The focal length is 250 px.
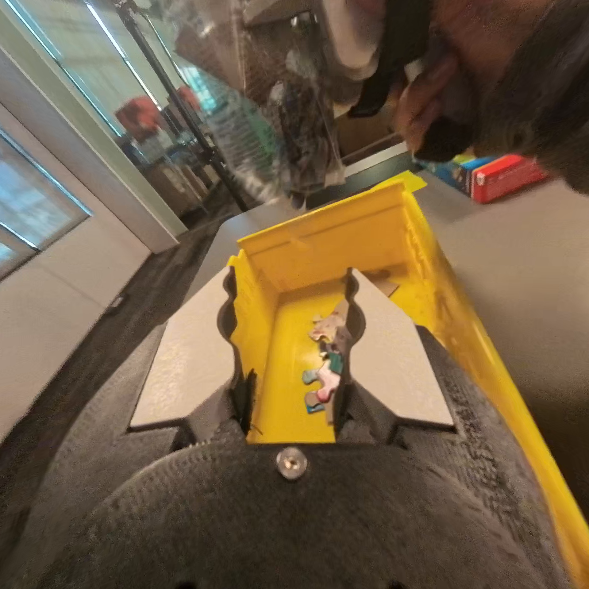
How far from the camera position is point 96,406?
0.064 meters

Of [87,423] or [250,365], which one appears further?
[250,365]

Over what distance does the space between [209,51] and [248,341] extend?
24.2cm

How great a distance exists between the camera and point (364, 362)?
0.253ft

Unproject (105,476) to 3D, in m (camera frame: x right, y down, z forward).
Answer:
(-0.039, 0.038, 0.051)

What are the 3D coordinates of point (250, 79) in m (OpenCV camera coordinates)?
(-0.026, -0.127, 0.145)

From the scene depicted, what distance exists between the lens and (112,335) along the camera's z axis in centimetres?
216.6

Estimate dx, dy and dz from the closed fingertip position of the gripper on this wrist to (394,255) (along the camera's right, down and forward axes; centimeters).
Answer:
(12.5, -3.4, 15.9)

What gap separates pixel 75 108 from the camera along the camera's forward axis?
8.087ft

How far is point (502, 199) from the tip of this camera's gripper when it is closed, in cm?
33.4

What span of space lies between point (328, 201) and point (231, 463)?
54.2cm

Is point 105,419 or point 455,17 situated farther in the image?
point 455,17

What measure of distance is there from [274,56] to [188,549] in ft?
0.678

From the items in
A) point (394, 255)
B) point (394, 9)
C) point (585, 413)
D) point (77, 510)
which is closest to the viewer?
point (77, 510)

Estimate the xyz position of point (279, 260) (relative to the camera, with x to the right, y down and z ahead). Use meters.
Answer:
(-0.021, -0.047, 0.343)

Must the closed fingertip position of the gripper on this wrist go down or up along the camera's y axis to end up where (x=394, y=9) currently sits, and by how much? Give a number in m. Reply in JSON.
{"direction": "up", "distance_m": 0.131}

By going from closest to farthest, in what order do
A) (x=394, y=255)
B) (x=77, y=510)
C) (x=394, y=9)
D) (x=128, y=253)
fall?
(x=77, y=510) → (x=394, y=9) → (x=394, y=255) → (x=128, y=253)

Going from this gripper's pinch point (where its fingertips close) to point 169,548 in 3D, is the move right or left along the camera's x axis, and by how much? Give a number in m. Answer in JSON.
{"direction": "left", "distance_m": 0.020}

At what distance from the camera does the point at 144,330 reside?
1.967 meters

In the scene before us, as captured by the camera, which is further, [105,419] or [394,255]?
[394,255]

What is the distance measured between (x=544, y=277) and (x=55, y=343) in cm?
291.8

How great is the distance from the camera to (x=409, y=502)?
0.148 ft

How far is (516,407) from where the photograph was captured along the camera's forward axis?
0.101 m

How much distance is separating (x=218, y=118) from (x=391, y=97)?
4.80 inches

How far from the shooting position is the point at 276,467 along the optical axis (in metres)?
0.049

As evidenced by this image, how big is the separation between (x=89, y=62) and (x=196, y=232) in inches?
109.15

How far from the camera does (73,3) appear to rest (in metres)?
3.364
